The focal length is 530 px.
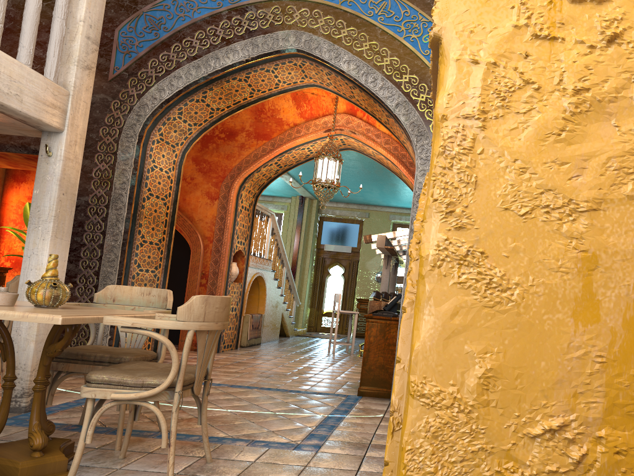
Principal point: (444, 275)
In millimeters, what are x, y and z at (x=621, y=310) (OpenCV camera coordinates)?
(327, 64, 968)

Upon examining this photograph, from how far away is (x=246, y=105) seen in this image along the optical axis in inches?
313

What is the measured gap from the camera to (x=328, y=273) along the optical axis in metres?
18.0

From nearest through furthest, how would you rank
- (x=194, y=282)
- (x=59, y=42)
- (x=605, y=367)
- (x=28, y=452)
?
1. (x=605, y=367)
2. (x=28, y=452)
3. (x=59, y=42)
4. (x=194, y=282)

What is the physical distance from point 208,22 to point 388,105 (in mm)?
2655

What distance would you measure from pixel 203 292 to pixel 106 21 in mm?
4723

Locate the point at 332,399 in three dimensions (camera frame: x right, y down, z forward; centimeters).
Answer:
(-133, 149, 638)

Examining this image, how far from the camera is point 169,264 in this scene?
7.86m

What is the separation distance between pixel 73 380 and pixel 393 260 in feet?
27.3

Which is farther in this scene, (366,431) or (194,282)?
(194,282)

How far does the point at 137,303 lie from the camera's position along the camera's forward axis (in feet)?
14.7

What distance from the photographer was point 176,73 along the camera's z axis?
6.79 m

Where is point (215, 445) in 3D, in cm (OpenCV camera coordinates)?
(-175, 132, 410)

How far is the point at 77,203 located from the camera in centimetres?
678

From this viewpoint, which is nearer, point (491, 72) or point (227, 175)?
point (491, 72)

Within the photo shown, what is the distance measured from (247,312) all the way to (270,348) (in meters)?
1.43

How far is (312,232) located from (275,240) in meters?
4.38

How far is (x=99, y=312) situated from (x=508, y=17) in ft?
11.0

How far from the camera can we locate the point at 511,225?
0.98 meters

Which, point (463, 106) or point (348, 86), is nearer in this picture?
point (463, 106)

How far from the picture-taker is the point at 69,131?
15.5 feet

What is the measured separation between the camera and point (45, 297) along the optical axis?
3.21 meters

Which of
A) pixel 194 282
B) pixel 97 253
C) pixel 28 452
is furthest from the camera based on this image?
pixel 194 282
